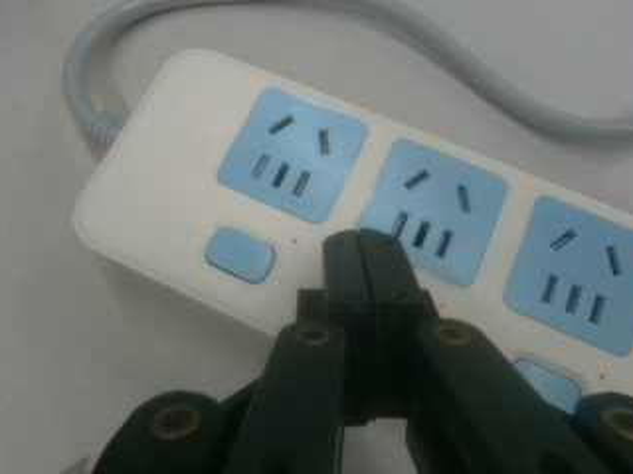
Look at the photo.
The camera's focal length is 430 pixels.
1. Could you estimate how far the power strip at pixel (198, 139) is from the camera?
Depth: 0.125 m.
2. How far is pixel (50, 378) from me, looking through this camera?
It's about 0.136 m away.
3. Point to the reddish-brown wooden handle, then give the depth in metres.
I don't see a reddish-brown wooden handle.
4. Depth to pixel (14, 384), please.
Roughly 0.136 m.
